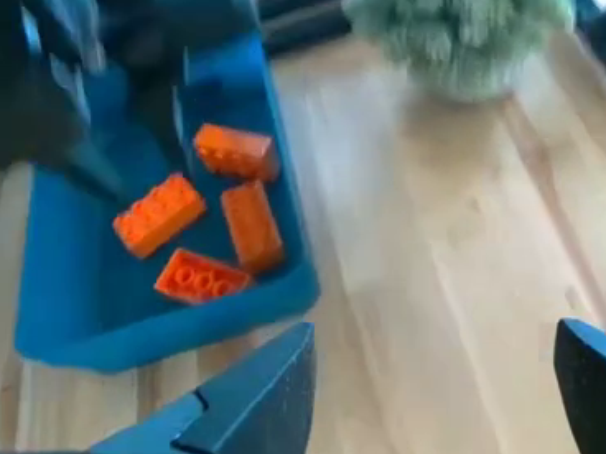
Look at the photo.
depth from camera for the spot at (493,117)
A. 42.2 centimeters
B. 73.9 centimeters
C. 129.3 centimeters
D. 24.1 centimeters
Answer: A
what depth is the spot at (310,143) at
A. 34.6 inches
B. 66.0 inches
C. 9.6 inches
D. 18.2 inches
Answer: D
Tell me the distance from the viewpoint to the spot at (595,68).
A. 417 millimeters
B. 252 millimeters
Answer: A
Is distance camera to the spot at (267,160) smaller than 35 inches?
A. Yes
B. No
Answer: A
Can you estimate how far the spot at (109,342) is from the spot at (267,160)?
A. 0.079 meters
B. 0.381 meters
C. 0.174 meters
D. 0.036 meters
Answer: C
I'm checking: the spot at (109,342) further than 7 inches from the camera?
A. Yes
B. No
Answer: A
